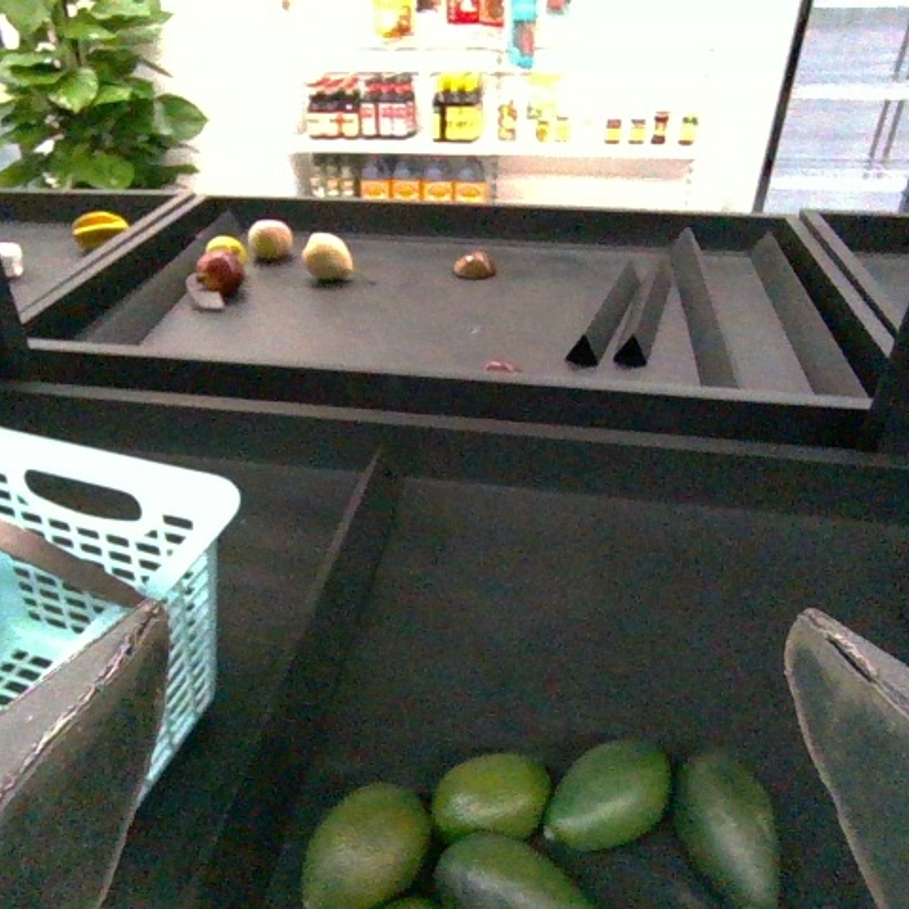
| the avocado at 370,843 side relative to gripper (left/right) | left |
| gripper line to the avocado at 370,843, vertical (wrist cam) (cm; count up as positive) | -36.0 |
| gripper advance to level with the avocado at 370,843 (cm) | 20.4 |
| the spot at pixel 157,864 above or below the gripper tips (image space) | below |
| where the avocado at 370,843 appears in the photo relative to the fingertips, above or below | below |
